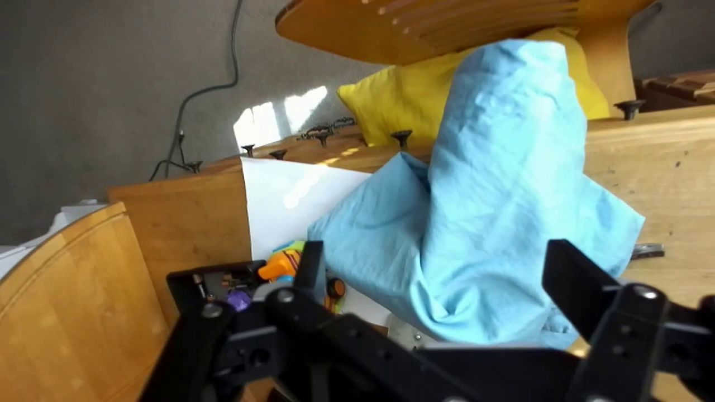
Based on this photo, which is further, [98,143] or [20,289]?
[98,143]

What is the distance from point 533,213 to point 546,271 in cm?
15.6

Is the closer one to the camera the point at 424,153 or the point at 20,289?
the point at 424,153

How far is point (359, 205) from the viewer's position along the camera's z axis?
16.95 inches

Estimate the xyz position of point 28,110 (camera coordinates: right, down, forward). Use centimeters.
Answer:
(-150.7, -42.6, 186.1)

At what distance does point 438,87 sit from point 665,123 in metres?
0.340

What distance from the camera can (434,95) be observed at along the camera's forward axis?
2.180ft

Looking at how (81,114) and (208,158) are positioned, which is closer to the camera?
(208,158)

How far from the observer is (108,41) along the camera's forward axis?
5.116ft

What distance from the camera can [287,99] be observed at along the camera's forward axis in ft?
4.457

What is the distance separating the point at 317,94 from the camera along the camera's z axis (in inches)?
51.66

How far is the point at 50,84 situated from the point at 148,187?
61.73 inches

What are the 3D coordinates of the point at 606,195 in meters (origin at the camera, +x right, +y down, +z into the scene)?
(0.200, -0.007, 0.333)

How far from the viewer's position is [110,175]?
1797 millimetres

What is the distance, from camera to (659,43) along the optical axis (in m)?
0.947

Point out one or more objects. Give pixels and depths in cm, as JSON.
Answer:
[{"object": "black tray", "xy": [180, 291], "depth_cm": 63.3}, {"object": "orange toy", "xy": [280, 264], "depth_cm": 52.5}]

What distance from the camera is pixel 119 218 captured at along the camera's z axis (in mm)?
673

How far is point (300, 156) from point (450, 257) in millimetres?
406
